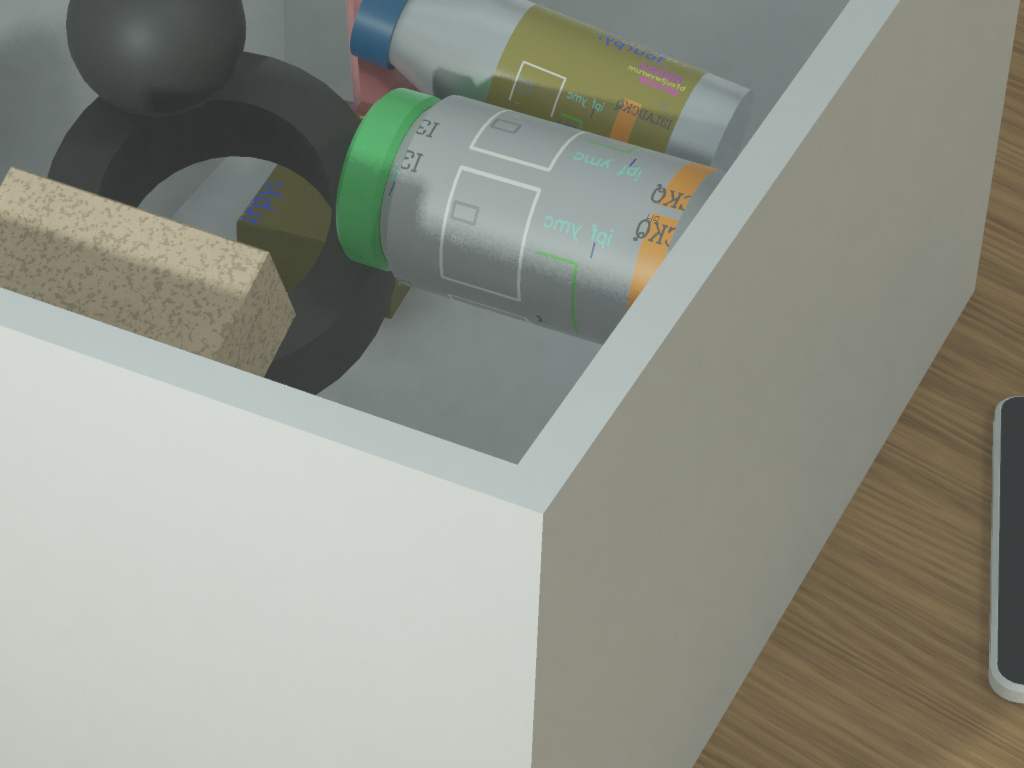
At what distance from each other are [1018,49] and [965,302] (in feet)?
0.56

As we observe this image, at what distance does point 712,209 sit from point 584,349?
0.29 meters

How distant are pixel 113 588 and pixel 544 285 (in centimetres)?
16.5

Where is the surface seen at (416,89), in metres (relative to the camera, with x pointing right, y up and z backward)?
(-0.031, 0.096, -1.070)

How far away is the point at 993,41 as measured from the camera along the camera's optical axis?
1122 mm

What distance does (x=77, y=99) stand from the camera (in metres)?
1.14

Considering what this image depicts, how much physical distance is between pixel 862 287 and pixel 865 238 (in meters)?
0.02

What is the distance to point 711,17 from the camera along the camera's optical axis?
1.19 m

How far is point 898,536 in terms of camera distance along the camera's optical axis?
3.691ft

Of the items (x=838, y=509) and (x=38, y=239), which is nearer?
(x=38, y=239)

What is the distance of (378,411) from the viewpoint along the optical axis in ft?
3.81

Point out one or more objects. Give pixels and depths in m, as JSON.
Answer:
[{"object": "jar", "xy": [513, 210], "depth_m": 0.974}]

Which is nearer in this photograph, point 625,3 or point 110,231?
point 110,231

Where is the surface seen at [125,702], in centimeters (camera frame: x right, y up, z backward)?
(-11.0, -9.1, -93.1)

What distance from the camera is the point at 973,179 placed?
1.16 m

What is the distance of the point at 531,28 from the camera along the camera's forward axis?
103.4 cm

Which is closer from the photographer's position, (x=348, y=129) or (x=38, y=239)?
(x=38, y=239)

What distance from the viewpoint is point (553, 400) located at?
1.17 meters
